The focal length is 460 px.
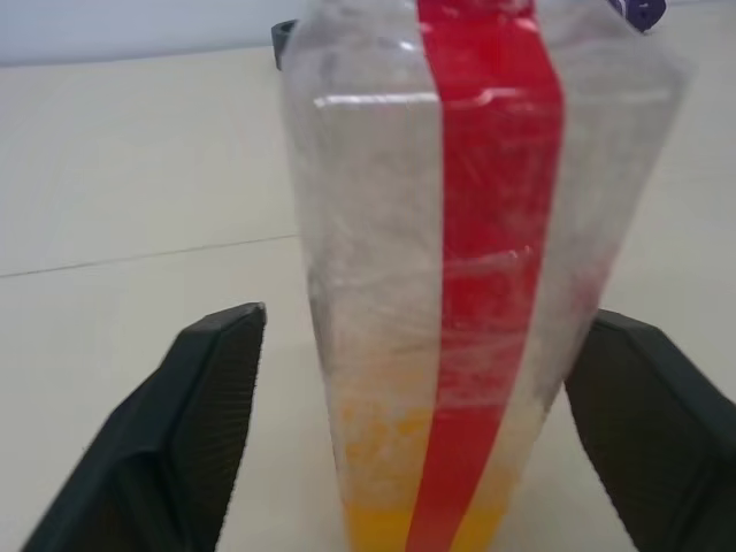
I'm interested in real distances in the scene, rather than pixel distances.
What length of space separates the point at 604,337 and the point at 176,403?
69 mm

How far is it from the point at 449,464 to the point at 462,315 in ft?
0.093

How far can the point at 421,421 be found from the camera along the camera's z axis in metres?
0.069

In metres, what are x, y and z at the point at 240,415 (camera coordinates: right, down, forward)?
(-0.024, 0.025, 0.082)

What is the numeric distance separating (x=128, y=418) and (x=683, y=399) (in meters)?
0.076

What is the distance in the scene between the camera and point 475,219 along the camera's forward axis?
6.2 cm

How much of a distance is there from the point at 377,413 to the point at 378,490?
0.91 inches

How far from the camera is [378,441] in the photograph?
7.1cm

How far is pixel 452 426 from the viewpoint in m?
0.070

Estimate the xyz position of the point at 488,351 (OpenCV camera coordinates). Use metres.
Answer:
(0.016, 0.010, 0.064)

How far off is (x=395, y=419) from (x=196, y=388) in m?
0.029

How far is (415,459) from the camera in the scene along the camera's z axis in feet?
0.245

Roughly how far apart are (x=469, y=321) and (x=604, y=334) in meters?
0.032

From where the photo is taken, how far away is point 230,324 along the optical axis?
0.081 meters

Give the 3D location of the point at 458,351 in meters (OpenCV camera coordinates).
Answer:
(0.012, 0.010, 0.064)

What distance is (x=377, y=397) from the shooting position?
67 millimetres

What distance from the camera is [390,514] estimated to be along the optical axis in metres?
0.087

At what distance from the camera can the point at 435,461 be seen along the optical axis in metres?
0.075

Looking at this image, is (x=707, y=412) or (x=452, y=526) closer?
(x=707, y=412)
